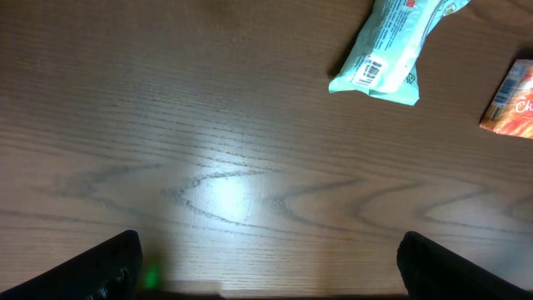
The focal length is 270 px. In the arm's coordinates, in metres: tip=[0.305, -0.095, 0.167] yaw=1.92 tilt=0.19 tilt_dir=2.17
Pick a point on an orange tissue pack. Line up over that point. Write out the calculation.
Orange tissue pack: at (508, 119)
Spot straight below the gripper: (233, 111)
Gap right in the picture: about 0.292 m
Gap up in the picture: about -0.011 m
Picture right, in the arm's axes = (cos(yaw), sin(yaw)) = (cos(1.92), sin(1.92)) = (-0.342, 0.940)
Picture up, in the arm's axes = (-sin(yaw), cos(yaw)) = (-0.940, -0.342)
Move = gap right * picture right + gap up * picture up = 0.292 * (-0.342, 0.940) + (-0.011) * (-0.940, -0.342) = (-0.090, 0.278) m
Goal = tip + move = (0.305, -0.095) + (-0.090, 0.278) = (0.215, 0.183) m
Length of the move = sqrt((-0.090)^2 + 0.278^2) = 0.292 m
Lined up before the move (within 0.02 m)? 0.292 >= 0.02, so no
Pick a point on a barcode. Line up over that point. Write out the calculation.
Barcode: at (502, 96)
Spot straight below the gripper: (233, 111)
Gap right in the picture: about 0.289 m
Gap up in the picture: about 0.011 m
Picture right, in the arm's axes = (cos(yaw), sin(yaw)) = (cos(1.92), sin(1.92)) = (-0.342, 0.940)
Picture up, in the arm's axes = (-sin(yaw), cos(yaw)) = (-0.940, -0.342)
Move = gap right * picture right + gap up * picture up = 0.289 * (-0.342, 0.940) + 0.011 * (-0.940, -0.342) = (-0.109, 0.268) m
Goal = tip + move = (0.305, -0.095) + (-0.109, 0.268) = (0.196, 0.173) m
Length of the move = sqrt((-0.109)^2 + 0.268^2) = 0.289 m
Lined up before the move (within 0.02 m)? 0.289 >= 0.02, so no
